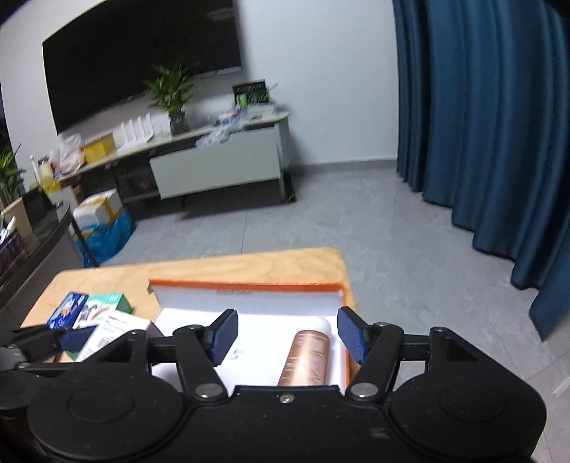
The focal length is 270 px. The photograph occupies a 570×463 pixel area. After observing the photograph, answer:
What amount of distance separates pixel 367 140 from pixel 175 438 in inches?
69.70

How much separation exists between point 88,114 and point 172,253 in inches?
48.96

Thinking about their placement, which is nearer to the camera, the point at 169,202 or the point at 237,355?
the point at 237,355

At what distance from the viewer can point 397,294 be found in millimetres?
802

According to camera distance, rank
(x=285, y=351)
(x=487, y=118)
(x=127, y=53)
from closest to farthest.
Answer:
(x=285, y=351)
(x=487, y=118)
(x=127, y=53)

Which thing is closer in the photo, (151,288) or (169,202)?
(151,288)

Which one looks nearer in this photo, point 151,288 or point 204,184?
point 151,288

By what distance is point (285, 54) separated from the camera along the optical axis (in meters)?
1.227

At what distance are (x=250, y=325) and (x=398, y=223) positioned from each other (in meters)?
1.033

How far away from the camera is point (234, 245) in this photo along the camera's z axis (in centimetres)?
114.4

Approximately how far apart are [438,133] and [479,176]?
0.310 metres

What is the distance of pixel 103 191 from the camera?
1.272 meters

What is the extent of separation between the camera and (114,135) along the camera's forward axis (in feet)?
4.537

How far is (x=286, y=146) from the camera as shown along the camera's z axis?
50.86 inches

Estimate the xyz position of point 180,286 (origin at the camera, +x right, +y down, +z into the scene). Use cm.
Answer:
(-12.5, 4.3, 29.2)

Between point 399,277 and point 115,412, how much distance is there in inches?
36.50

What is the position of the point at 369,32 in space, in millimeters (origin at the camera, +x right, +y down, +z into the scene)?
(482, -1273, 1104)

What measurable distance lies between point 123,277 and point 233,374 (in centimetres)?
29.0

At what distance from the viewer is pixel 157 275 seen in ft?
1.267

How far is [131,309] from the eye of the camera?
0.328 metres

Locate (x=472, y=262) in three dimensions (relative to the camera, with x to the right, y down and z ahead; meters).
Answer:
(0.728, 0.049, 0.856)

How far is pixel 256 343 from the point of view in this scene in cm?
26.3

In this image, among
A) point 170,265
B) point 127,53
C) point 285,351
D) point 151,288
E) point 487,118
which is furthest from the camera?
point 127,53
